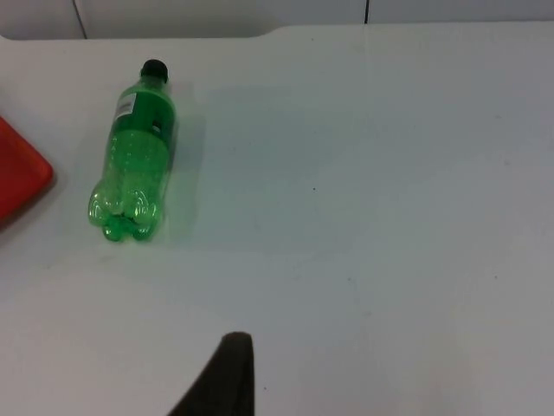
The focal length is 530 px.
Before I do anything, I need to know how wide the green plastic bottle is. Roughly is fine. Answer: Something like 6 cm.
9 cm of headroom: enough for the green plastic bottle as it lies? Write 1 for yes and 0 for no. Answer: 1
